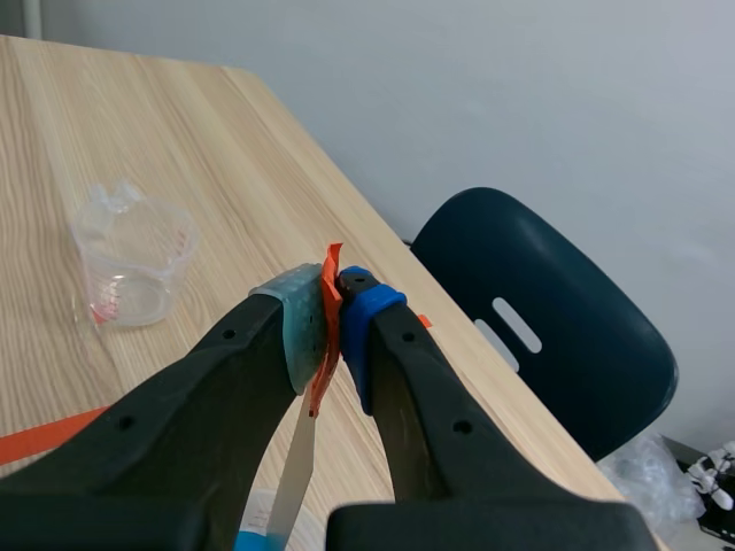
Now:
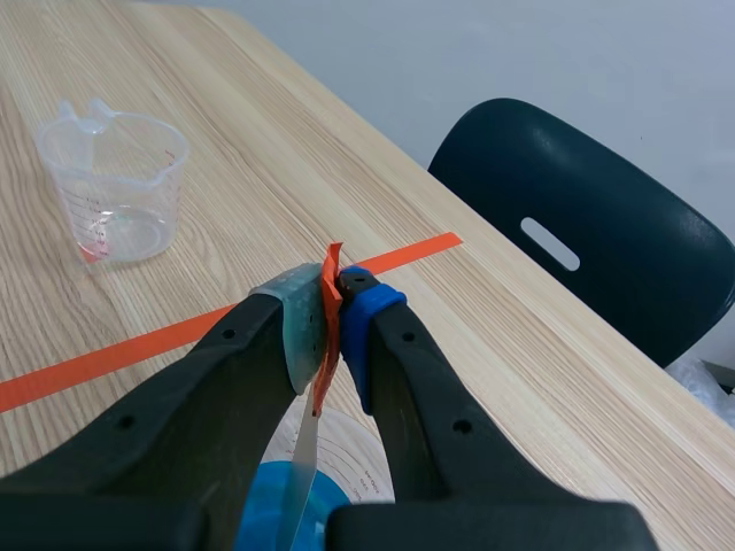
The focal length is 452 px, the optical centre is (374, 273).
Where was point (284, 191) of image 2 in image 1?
[278, 263]
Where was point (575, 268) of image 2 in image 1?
[538, 350]
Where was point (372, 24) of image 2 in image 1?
[381, 94]
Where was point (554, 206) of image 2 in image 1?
[523, 291]
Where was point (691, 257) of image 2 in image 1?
[636, 359]
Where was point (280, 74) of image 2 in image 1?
[289, 141]
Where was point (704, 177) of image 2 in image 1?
[672, 266]
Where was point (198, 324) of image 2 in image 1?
hidden
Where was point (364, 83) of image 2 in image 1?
[368, 143]
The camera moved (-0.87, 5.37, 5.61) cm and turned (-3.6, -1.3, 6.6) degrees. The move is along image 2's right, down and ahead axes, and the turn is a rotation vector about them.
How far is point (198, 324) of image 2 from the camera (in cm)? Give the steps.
Same point in image 1: hidden, so can't triangulate
Estimated depth ≈ 32.4 cm
